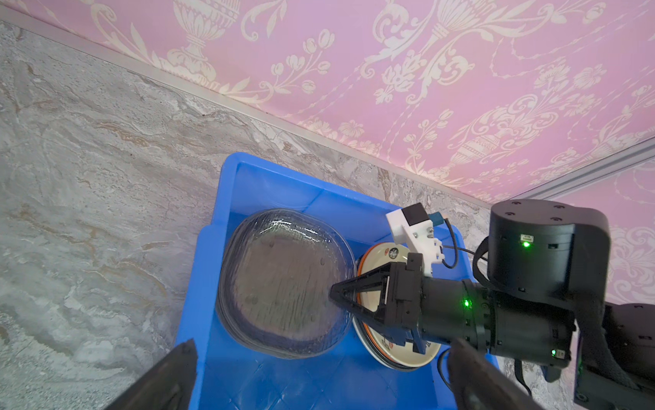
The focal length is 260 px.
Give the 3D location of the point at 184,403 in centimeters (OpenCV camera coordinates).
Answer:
(-4.9, 6.3, 8.6)

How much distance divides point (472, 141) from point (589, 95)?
18.9cm

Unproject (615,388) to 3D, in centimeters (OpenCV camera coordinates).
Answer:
(17.6, 10.5, 16.1)

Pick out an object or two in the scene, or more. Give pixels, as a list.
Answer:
- cream plate (399,353)

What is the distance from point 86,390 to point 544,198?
37.83 inches

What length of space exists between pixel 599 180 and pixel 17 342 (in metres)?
1.027

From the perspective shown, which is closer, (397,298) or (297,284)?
(397,298)

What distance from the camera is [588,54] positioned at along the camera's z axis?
1.313ft

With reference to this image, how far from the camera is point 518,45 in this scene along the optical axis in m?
0.382

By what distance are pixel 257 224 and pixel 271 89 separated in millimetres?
230

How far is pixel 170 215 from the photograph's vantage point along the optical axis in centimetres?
28.5

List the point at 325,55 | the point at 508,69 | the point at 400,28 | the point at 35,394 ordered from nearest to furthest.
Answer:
the point at 35,394
the point at 400,28
the point at 325,55
the point at 508,69

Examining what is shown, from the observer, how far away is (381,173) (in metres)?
0.534

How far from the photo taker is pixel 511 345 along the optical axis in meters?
0.206

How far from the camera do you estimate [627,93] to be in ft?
1.537

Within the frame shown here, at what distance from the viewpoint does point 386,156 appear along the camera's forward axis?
577 mm

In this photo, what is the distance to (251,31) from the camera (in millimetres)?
340

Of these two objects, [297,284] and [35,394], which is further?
[297,284]
